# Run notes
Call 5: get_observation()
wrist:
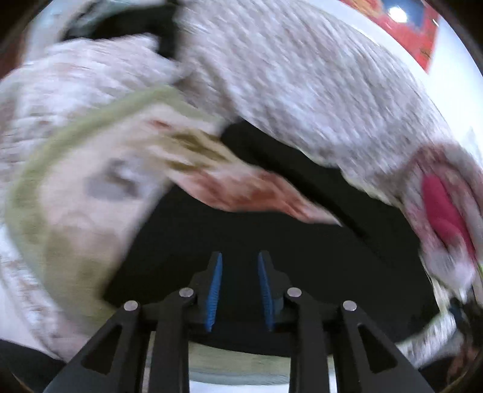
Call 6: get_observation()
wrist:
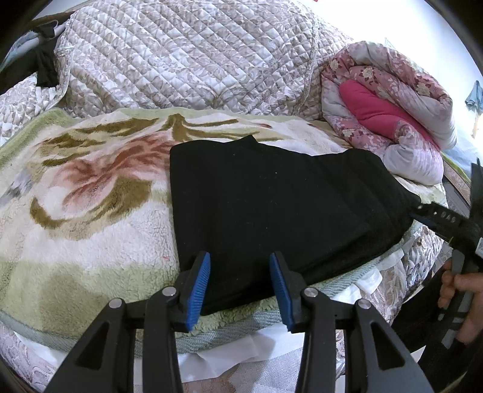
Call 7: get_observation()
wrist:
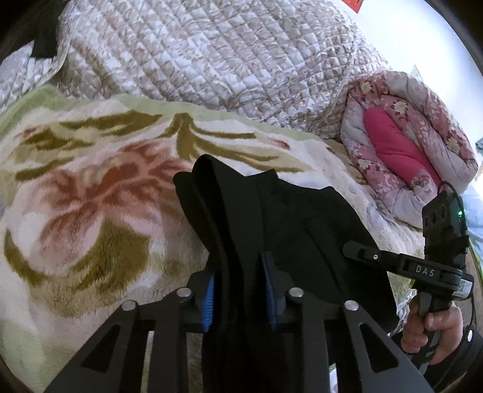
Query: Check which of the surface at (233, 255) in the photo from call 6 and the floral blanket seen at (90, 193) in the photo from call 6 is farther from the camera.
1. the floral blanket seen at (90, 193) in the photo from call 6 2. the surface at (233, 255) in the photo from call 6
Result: 1. the floral blanket seen at (90, 193) in the photo from call 6
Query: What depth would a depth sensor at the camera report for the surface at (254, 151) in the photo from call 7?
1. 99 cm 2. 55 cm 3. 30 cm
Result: 3. 30 cm
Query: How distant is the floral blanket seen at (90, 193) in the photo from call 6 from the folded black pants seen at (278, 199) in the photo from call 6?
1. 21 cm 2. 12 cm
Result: 1. 21 cm
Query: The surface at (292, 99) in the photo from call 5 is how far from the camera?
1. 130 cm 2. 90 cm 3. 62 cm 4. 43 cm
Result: 4. 43 cm
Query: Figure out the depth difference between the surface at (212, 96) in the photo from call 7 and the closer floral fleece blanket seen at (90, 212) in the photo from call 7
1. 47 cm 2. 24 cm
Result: 2. 24 cm
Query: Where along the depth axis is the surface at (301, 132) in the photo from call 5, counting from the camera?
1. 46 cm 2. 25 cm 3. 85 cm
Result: 1. 46 cm
